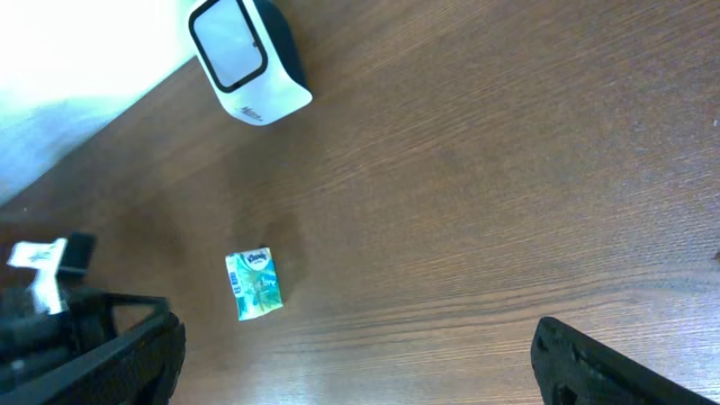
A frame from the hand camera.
What's the camera's distance to the spot at column 452, row 336 in m?
Answer:
Approximately 0.351 meters
i need the depth for the spot at column 192, row 88
Give it in m.
Answer:
Approximately 0.507 meters
Roughly how much farther back than the spot at column 357, row 78 is the spot at column 27, row 239 in m?
Answer:
Approximately 0.357 meters
